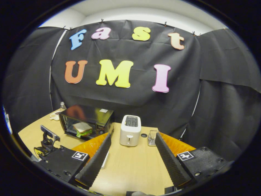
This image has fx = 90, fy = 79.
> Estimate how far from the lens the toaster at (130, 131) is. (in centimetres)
The toaster at (130, 131) sits about 44.8 cm away.
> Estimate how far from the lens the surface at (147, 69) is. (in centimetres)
The surface at (147, 69) sits about 74.4 cm away.
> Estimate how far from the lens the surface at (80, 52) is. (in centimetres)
The surface at (80, 52) sits about 74.0 cm away.
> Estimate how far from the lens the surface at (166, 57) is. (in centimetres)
The surface at (166, 57) sits about 71.4 cm away.
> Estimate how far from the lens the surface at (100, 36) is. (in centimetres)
The surface at (100, 36) sits about 71.1 cm away.
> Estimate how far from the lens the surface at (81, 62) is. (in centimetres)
The surface at (81, 62) sits about 75.6 cm away.
